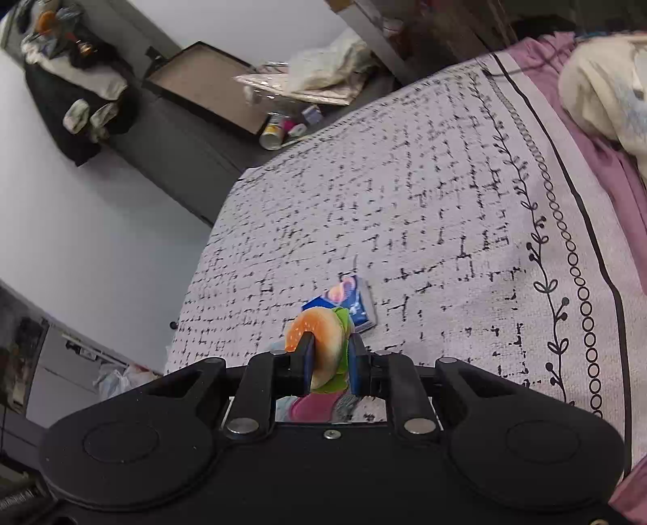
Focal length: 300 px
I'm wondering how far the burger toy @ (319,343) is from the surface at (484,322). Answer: 0.136 m
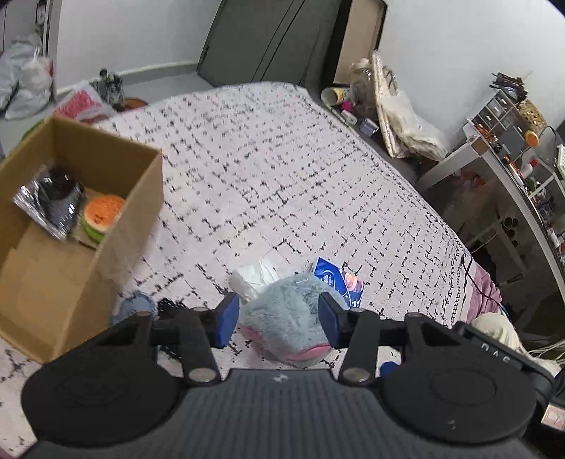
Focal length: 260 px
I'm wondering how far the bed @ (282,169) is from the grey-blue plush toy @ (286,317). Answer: 0.260 m
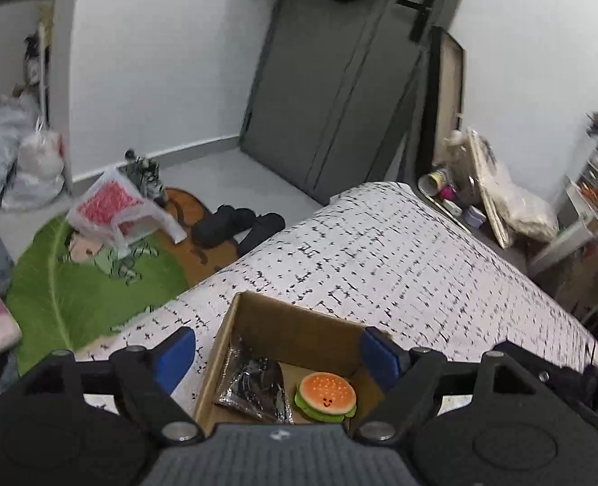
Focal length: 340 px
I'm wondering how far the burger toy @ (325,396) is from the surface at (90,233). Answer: 0.947 m
